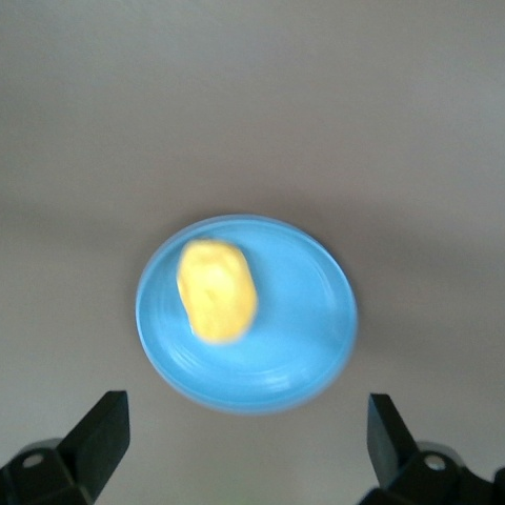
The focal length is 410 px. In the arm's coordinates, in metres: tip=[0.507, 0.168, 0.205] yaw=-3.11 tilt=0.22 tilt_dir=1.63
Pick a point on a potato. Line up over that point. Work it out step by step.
Potato: at (216, 291)
Spot straight below the gripper: (262, 246)
Offset right in the image ≈ -0.036 m
Offset up in the image ≈ -0.021 m
Image right, in the arm's axes = (cos(yaw), sin(yaw)) = (cos(-3.11), sin(-3.11)) = (-1.000, -0.032)
Image up, in the arm's axes = (-sin(yaw), cos(yaw)) = (0.032, -1.000)
Move = offset right * image right + offset up * image up = -0.036 * (-1.000, -0.032) + (-0.021) * (0.032, -1.000) = (0.035, 0.022) m
Goal = tip + move = (0.507, 0.168) + (0.035, 0.022) = (0.542, 0.190) m
Distance to move = sqrt(0.035^2 + 0.022^2) = 0.041 m
Lined up before the move (within 0.02 m)? 0.041 >= 0.02, so no
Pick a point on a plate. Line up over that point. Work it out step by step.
Plate: at (299, 348)
Spot straight below the gripper: (262, 246)
Offset right in the image ≈ 0.033 m
Offset up in the image ≈ -0.103 m
Image right, in the arm's axes = (cos(yaw), sin(yaw)) = (cos(-3.11), sin(-3.11)) = (-1.000, -0.032)
Image up, in the arm's axes = (-sin(yaw), cos(yaw)) = (0.032, -1.000)
Move = offset right * image right + offset up * image up = 0.033 * (-1.000, -0.032) + (-0.103) * (0.032, -1.000) = (-0.036, 0.102) m
Goal = tip + move = (0.507, 0.168) + (-0.036, 0.102) = (0.471, 0.270) m
Distance to move = sqrt((-0.036)^2 + 0.102^2) = 0.108 m
Lined up before the move (within 0.02 m)? 0.108 >= 0.02, so no
